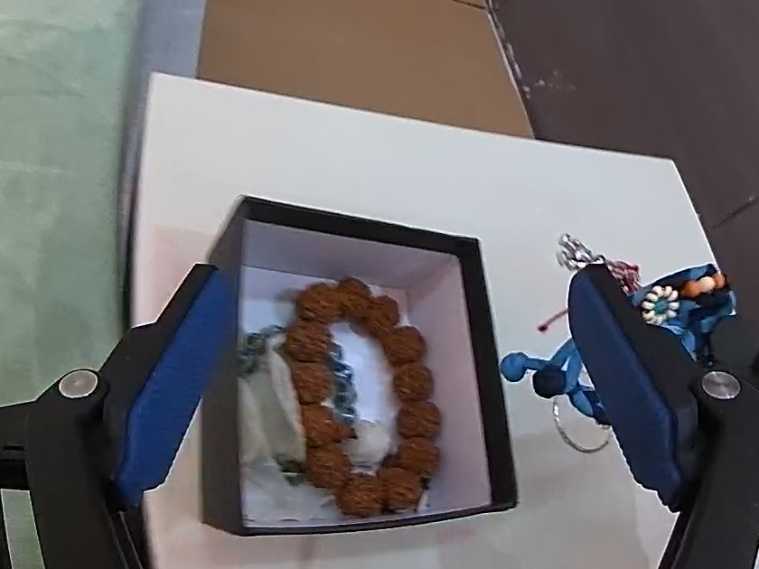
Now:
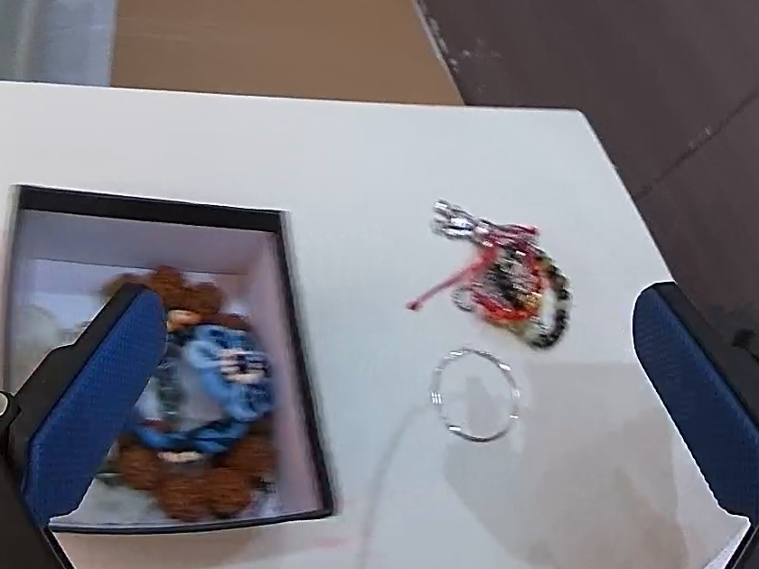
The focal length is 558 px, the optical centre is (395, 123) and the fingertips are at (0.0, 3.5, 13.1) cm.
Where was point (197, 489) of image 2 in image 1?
[377, 488]
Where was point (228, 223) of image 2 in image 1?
[422, 244]
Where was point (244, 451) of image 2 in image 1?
[411, 452]
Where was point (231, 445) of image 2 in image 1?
[400, 447]
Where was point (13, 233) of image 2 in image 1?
[238, 242]
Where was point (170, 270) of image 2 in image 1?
[357, 282]
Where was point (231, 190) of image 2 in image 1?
[389, 206]
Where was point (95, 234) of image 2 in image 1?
[298, 245]
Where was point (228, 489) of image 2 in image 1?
[403, 487]
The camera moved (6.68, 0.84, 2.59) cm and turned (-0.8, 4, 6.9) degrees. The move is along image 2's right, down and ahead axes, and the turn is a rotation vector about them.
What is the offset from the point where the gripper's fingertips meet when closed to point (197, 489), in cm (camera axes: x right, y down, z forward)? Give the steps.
In image 1: (377, 488)
Lens distortion: too large to triangulate
Depth ≈ 15.5 cm
Right of the camera ≈ -7.0 cm
Down from the camera ≈ 12.8 cm
From the fingertips = (right, down, depth) − fingertips = (-7.0, 12.8, 15.5) − (0.0, 3.5, 13.1) = (-7.0, 9.3, 2.4) cm
Would the fingertips close on that exact spot? no
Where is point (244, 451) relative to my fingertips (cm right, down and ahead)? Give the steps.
In image 1: (411, 452)
Lens distortion: too large to triangulate
Depth ≈ 17.5 cm
Right of the camera ≈ -5.6 cm
Down from the camera ≈ 12.1 cm
From the fingertips = (right, down, depth) − fingertips = (-5.6, 12.1, 17.5) − (0.0, 3.5, 13.1) = (-5.6, 8.6, 4.4) cm
Would the fingertips close on that exact spot? no
